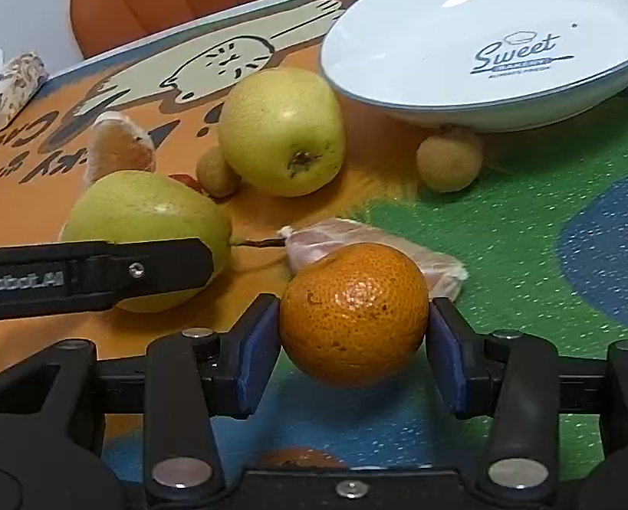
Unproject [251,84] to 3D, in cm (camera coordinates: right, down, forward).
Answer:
(-3.0, -7.8, 25.4)

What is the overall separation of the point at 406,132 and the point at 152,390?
0.225 meters

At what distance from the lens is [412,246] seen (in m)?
0.207

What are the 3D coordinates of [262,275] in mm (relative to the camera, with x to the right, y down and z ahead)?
(-22, 9, 246)

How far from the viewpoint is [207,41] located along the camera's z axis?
530 mm

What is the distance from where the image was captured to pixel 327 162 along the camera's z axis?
0.246m

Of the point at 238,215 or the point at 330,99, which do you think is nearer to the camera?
the point at 330,99

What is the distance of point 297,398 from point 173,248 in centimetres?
6.6

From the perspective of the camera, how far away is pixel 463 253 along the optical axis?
0.209 meters

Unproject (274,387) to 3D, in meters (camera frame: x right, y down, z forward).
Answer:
(-0.014, 0.047, 0.201)

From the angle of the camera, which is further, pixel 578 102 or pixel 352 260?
pixel 578 102

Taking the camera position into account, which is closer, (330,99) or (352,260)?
(352,260)

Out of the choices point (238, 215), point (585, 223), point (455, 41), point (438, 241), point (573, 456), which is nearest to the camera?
point (573, 456)

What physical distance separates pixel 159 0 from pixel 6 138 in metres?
0.625

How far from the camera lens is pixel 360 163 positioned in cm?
27.7

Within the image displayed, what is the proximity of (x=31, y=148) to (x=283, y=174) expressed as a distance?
40.3 cm

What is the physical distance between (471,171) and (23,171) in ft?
1.413

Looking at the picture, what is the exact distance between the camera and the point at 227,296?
0.803 feet

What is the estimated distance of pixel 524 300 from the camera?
182mm

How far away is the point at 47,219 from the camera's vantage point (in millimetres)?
385

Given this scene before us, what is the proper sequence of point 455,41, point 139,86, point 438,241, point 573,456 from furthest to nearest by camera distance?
point 139,86, point 455,41, point 438,241, point 573,456

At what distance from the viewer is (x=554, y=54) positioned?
0.868 feet

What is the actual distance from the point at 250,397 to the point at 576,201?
154 millimetres
